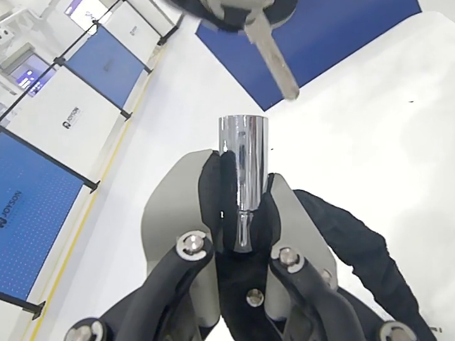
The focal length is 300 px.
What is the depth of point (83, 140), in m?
3.65
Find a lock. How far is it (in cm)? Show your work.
Position in the image: (242, 158)
Edge pixels: (243, 114), (243, 250)
Size in pixels = 250 - 114 = 136 px
Real size ~ 5.1 cm
Depth = focal length * real size / size in pixels = 300 * 5.1 / 136 = 11.2 cm
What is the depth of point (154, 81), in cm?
470.0
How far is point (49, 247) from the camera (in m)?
2.78
